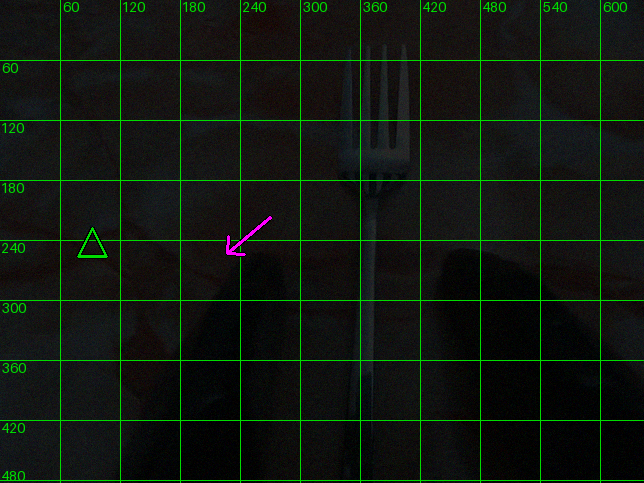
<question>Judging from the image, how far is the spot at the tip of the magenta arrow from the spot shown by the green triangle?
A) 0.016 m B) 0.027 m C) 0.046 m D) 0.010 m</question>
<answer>C)</answer>
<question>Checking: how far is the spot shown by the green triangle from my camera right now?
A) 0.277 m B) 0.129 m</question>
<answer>B)</answer>
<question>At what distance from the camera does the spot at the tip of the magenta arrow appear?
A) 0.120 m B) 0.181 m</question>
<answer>A)</answer>
